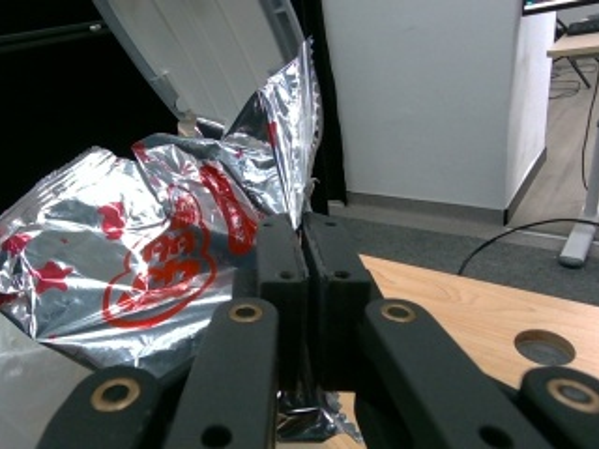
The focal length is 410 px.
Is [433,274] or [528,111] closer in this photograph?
[433,274]

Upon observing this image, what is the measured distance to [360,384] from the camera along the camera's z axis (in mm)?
81

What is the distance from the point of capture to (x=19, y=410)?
6.00 inches

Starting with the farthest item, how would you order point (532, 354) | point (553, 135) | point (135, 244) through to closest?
point (553, 135), point (532, 354), point (135, 244)

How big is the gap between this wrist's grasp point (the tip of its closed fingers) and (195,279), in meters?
0.03

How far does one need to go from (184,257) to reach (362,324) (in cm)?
6.5

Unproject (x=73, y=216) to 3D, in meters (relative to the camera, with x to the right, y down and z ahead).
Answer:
(-0.075, -0.003, 0.129)

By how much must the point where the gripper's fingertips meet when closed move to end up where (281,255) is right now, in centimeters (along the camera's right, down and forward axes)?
(-0.2, -0.2, -2.5)

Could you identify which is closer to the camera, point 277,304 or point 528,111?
point 277,304

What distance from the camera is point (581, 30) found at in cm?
127.4

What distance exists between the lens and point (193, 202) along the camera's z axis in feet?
0.42

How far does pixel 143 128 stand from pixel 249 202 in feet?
4.00

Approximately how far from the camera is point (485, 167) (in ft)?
5.58

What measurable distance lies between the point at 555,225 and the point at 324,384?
1873 mm

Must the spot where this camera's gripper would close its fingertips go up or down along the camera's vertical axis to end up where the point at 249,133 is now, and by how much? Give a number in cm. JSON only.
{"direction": "up", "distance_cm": 4.1}

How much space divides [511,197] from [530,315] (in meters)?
1.47

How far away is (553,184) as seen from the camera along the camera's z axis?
197.4cm

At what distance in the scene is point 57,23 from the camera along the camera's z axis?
0.98m

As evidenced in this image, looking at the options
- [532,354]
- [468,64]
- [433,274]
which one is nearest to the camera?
[532,354]

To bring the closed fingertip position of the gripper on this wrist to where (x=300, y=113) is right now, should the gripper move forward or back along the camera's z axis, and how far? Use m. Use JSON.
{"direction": "forward", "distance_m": 0.022}

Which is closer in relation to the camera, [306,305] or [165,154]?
[306,305]

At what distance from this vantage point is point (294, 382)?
3.32 inches

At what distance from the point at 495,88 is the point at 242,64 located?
1548 millimetres

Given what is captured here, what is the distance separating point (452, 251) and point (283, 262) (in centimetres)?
168.6

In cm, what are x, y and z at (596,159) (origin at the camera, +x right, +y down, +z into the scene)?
(105.8, -23.2, 156.1)

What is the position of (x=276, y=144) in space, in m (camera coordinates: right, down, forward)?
(-0.008, -0.026, 0.131)

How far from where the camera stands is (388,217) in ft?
6.48
